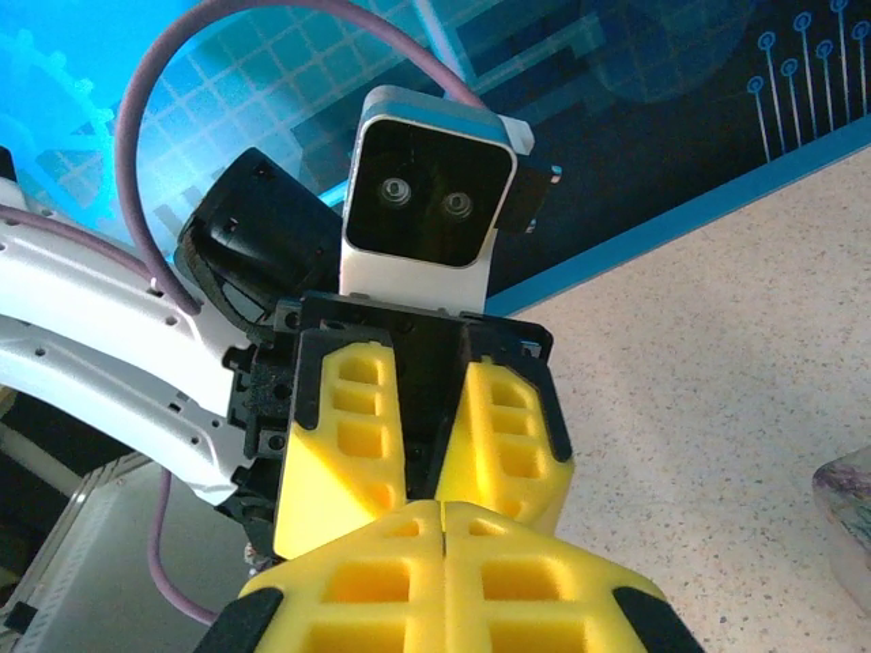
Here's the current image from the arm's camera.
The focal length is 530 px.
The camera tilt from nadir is 60°.
